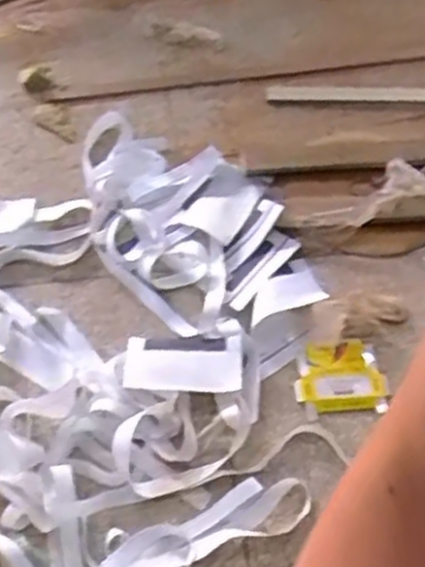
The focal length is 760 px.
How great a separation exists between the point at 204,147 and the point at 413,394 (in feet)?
5.497

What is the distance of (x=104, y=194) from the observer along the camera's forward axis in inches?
73.86

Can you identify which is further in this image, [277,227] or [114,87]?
[114,87]

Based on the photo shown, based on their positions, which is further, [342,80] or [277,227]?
[342,80]

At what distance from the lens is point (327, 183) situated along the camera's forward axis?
191.4 centimetres

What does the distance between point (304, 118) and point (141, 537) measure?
3.774ft

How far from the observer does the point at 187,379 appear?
5.215 ft

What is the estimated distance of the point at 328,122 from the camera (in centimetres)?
200.8

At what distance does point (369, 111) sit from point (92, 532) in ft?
4.175

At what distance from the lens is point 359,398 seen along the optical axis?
63.45 inches

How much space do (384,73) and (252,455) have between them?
1.156 m

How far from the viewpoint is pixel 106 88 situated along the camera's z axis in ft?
6.968

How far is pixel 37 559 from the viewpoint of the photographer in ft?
4.552

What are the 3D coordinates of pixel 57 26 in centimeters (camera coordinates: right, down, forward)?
(-45.4, -75.5, 226.6)

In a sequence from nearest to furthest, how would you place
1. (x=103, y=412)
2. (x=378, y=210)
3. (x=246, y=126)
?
1. (x=103, y=412)
2. (x=378, y=210)
3. (x=246, y=126)

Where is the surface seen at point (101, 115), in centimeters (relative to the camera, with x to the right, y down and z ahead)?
(-29.9, -45.5, 207.7)

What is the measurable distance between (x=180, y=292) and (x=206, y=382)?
0.813 ft

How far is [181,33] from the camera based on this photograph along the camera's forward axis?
2280 mm

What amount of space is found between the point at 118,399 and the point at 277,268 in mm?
489

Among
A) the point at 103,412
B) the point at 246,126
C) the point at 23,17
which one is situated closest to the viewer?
the point at 103,412

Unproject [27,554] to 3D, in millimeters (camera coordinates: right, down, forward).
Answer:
(-328, 483, 1385)

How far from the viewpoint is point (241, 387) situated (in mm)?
1604
